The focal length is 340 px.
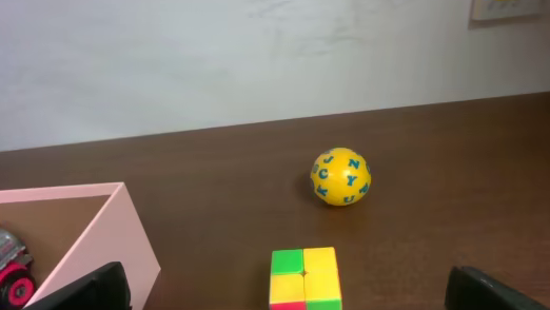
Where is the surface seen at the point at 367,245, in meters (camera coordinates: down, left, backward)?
(0.089, -0.091, -0.332)

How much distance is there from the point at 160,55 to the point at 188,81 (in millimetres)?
60

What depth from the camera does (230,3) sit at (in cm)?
53.5

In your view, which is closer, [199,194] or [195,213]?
[195,213]

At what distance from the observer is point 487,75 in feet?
1.938

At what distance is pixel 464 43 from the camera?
0.563 m

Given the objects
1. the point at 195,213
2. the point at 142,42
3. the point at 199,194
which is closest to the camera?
the point at 195,213

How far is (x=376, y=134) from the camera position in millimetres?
537

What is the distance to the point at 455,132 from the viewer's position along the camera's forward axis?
1.685ft

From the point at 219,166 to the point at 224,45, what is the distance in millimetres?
204

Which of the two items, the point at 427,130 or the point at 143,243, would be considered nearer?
the point at 143,243

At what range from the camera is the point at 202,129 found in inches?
25.00

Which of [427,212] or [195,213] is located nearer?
[427,212]

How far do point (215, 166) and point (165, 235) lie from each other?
14.8 cm

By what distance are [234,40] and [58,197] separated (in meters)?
0.366

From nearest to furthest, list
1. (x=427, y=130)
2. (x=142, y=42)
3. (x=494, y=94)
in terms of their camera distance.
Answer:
(x=427, y=130)
(x=142, y=42)
(x=494, y=94)

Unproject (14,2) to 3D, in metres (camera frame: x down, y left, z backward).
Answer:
(-0.231, 0.395, -0.535)

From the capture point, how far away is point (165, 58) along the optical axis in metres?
0.576

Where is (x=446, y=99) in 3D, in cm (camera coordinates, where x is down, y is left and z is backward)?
(-10.2, -31.6, -61.3)

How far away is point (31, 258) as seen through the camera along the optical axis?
0.331 meters

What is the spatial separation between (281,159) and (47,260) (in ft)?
0.975

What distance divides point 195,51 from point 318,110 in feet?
0.771

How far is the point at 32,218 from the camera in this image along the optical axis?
31.0cm
